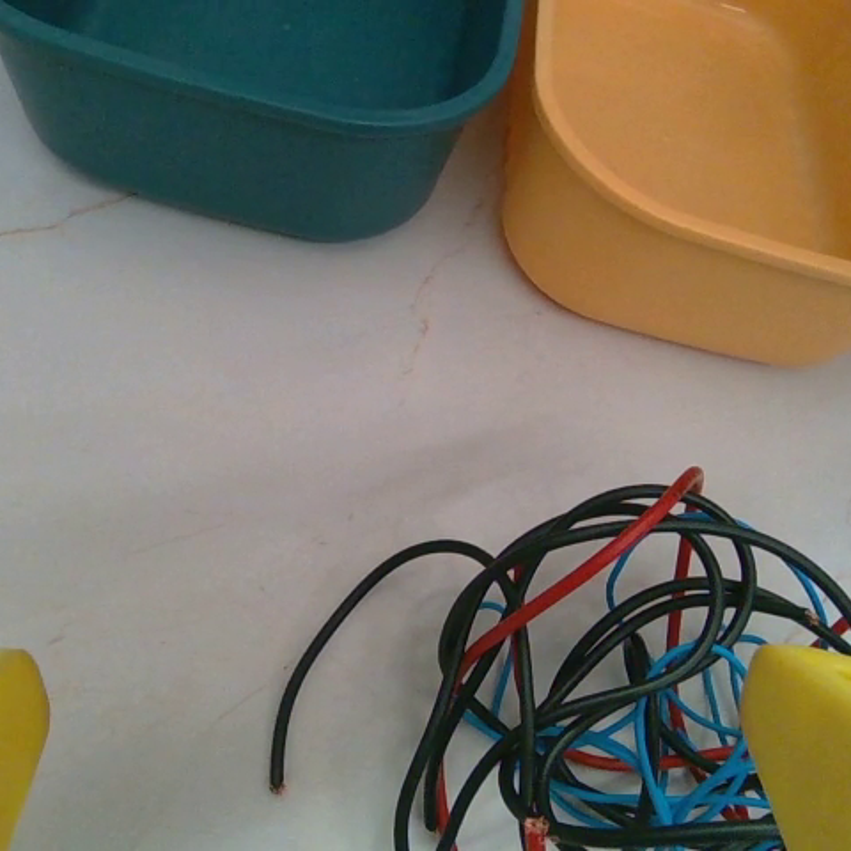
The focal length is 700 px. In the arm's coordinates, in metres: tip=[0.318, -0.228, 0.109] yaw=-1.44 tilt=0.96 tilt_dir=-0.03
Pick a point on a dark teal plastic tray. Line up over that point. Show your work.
Dark teal plastic tray: at (305, 119)
Where the gripper would land: (310, 738)
Error right in the image ≈ -0.015 m
Error up in the image ≈ 0.141 m
Image right, in the arm's axes = (cos(yaw), sin(yaw)) = (cos(-1.44), sin(-1.44)) = (0.130, -0.991)
Image up, in the arm's axes = (-sin(yaw), cos(yaw)) = (0.991, 0.130)
Move = error right × image right + error up × image up = -0.015 × (0.130, -0.991) + 0.141 × (0.991, 0.130) = (0.138, 0.033) m
Target = tip + move = (0.318, -0.228) + (0.138, 0.033) = (0.456, -0.195) m
Distance to move = √(0.138² + 0.033²) = 0.142 m
Lined up before the move (within 0.02 m)? 0.142 ≥ 0.02, so no
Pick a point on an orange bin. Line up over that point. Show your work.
Orange bin: at (727, 167)
Where the gripper would land: (310, 738)
Error right in the image ≈ 0.170 m
Error up in the image ≈ 0.226 m
Image right, in the arm's axes = (cos(yaw), sin(yaw)) = (cos(-1.44), sin(-1.44)) = (0.130, -0.991)
Image up, in the arm's axes = (-sin(yaw), cos(yaw)) = (0.991, 0.130)
Move = error right × image right + error up × image up = 0.170 × (0.130, -0.991) + 0.226 × (0.991, 0.130) = (0.246, -0.139) m
Target = tip + move = (0.318, -0.228) + (0.246, -0.139) = (0.564, -0.367) m
Distance to move = √(0.246² + (-0.139)²) = 0.283 m
Lined up before the move (within 0.02 m)? 0.283 ≥ 0.02, so no
